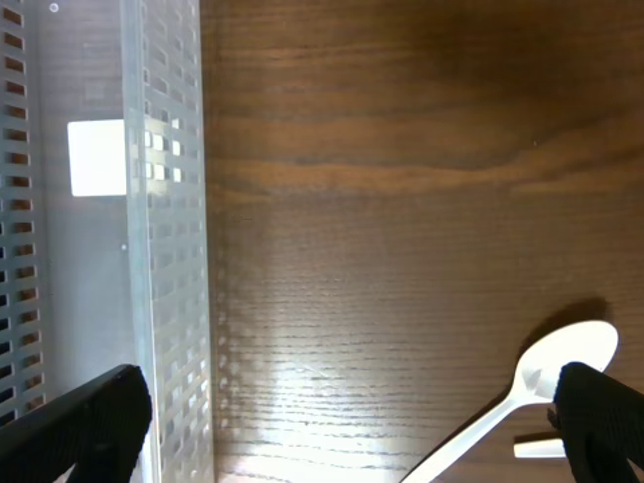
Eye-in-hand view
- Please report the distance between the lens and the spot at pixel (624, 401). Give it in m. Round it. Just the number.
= 0.07
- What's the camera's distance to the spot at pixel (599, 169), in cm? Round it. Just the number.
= 24
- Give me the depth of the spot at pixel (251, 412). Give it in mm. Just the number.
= 277
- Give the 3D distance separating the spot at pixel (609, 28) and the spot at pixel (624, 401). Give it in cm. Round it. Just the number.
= 24
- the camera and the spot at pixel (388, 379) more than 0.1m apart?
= yes
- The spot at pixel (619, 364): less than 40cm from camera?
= yes
